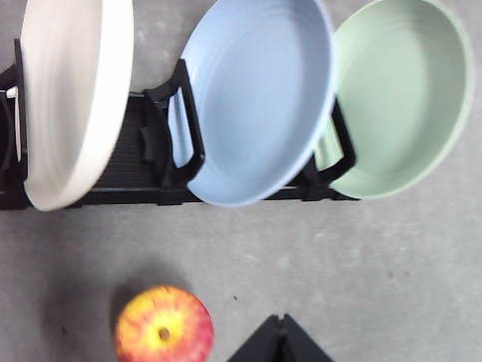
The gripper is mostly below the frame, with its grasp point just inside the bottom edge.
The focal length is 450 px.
The apple at [165, 331] sideways from the fingers: how far (mm)?
Left 83 mm
From this vantage point, how far off is the apple at [165, 331] (mm)?
325 mm
How far would my fingertips travel in a straight line to get to the green plate at [407, 78] (mm)?
400 mm
